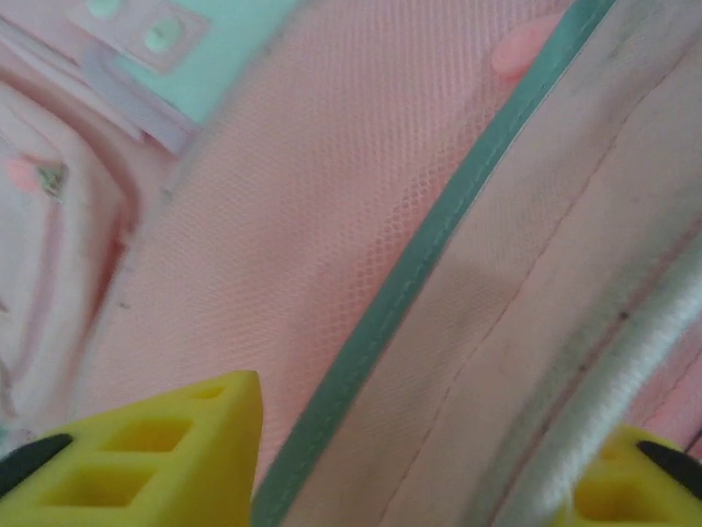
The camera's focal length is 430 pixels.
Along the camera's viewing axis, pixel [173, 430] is 7 centimeters out.
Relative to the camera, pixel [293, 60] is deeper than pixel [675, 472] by 7 centimeters.
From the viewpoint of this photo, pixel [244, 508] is 7 centimeters away.
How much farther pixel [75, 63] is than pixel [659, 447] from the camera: 10 centimeters.
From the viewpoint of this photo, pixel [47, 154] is 16 centimeters away.
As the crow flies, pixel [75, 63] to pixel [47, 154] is 4 centimeters.
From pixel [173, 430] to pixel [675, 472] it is 7 centimeters.
